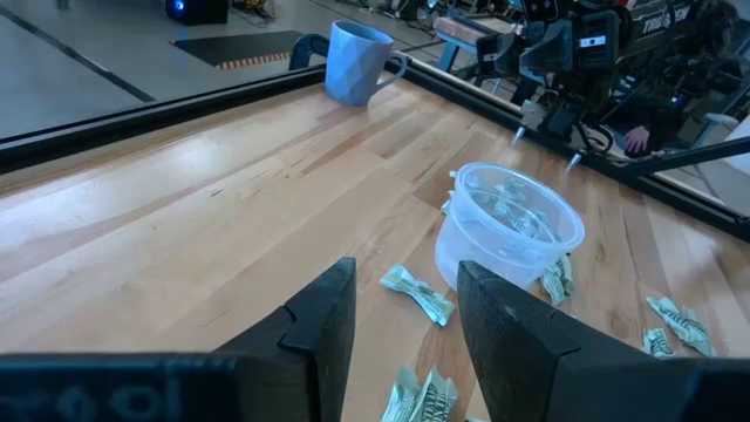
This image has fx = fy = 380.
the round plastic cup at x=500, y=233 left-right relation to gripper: right
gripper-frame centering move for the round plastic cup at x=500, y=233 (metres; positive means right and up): (0.079, -0.052)
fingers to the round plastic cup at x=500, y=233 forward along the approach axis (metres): 0.159
